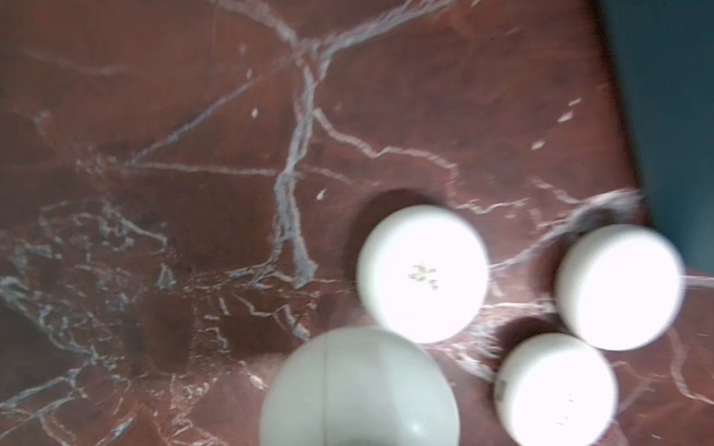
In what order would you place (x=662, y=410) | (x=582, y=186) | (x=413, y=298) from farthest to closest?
(x=662, y=410), (x=582, y=186), (x=413, y=298)

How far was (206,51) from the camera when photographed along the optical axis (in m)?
0.136

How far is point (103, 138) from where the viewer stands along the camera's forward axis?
134mm

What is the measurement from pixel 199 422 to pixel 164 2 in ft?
0.477

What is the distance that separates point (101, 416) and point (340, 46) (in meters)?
0.160

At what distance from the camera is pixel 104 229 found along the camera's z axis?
0.448 ft

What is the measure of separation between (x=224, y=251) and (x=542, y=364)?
0.133 meters

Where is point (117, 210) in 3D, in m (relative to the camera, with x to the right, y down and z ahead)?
(-0.086, -0.004, 0.136)

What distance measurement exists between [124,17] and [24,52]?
0.034m

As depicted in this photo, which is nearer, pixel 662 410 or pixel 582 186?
pixel 582 186

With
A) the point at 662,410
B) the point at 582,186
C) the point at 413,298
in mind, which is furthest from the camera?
the point at 662,410

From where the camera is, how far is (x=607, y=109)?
0.525 ft

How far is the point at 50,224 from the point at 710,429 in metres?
0.314

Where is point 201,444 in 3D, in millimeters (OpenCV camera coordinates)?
(-64, 85, 149)

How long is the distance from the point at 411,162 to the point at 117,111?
10.6cm

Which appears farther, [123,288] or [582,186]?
[582,186]

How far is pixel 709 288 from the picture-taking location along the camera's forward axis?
17.9 cm

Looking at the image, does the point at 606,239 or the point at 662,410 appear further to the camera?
the point at 662,410

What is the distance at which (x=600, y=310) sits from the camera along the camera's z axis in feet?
0.483

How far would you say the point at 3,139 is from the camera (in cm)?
12.9

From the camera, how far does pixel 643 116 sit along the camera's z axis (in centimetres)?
14.8

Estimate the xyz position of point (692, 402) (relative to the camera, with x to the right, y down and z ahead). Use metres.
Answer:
(0.170, 0.086, 0.185)

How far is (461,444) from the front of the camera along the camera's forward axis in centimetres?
16.8
